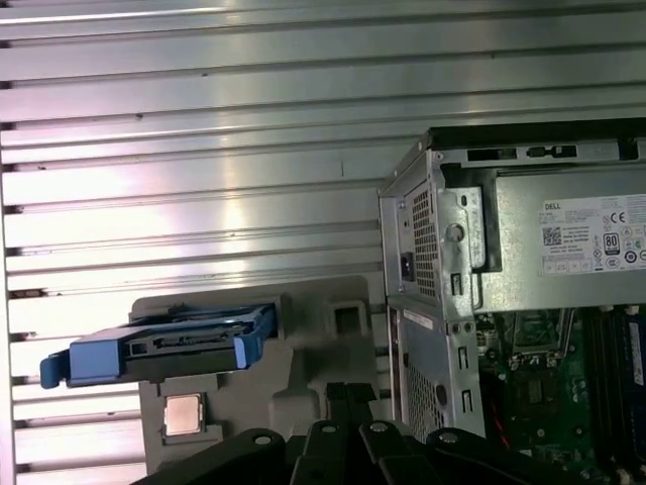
**Work out which of pixel (507,215) and pixel (381,312) is closer to the camera.**
pixel (507,215)

**Compute the depth of pixel (183,29) in camera coordinates. (in centimeters)**
around 38.9 centimetres

**How far from pixel (507,215) is pixel (183,29)? (in centimeters)**
around 35.0 centimetres

**For my depth test, please say which of pixel (523,84) and pixel (501,468) is the farther object.**
pixel (523,84)

**Give me the direct distance from pixel (523,84) to pixel (501,468). (in centimeters)**
around 39.8 centimetres

